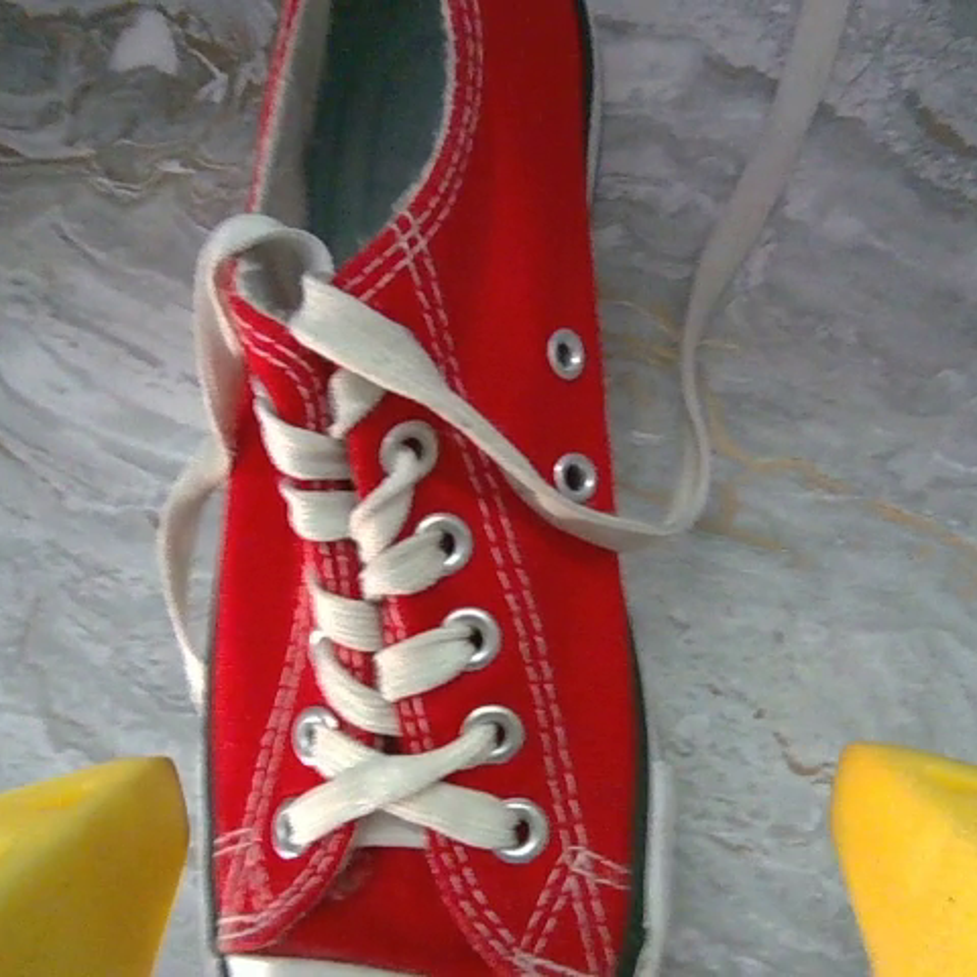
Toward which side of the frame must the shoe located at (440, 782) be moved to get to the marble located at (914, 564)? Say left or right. right
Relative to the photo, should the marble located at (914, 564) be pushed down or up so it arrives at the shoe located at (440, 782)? down
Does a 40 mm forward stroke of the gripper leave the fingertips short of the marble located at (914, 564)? yep
